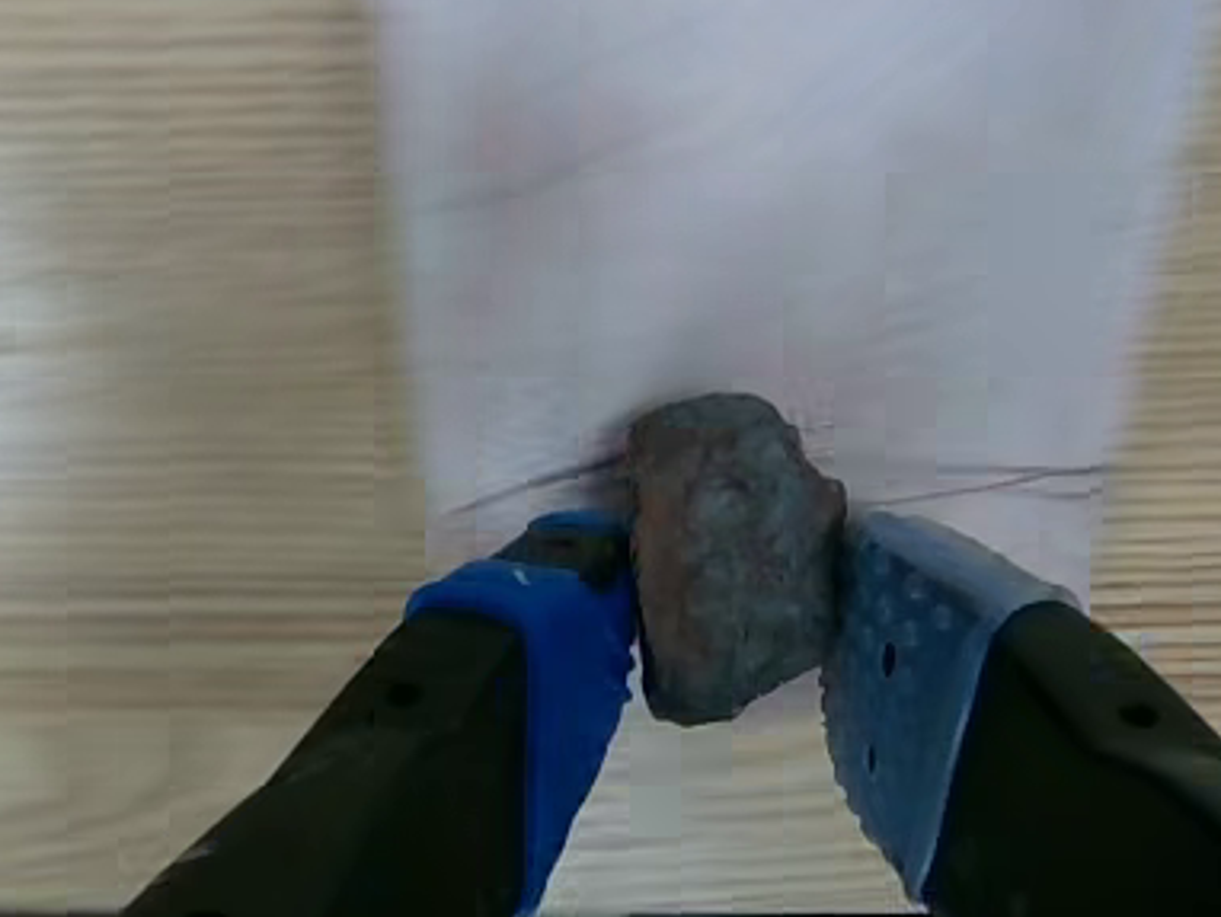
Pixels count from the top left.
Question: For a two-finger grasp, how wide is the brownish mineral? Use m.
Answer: Approx. 0.022 metres

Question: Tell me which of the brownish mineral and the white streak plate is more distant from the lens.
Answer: The brownish mineral

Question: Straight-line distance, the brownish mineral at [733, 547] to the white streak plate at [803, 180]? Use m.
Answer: Approx. 0.041 metres

